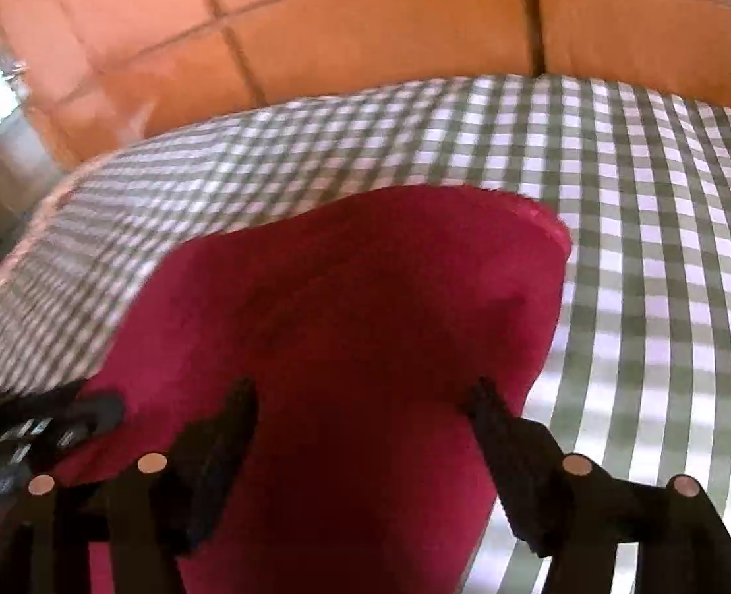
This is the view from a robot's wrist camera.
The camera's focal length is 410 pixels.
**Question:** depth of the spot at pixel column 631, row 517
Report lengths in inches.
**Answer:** 2.4 inches

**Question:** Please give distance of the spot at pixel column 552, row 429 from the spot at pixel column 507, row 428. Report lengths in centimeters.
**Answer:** 9.2 centimeters

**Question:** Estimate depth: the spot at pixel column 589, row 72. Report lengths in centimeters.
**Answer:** 32.8 centimeters

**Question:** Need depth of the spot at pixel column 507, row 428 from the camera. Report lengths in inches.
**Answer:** 3.6 inches

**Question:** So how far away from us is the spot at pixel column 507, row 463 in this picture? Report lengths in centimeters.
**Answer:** 8.5 centimeters

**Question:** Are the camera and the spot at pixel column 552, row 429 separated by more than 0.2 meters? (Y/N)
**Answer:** N

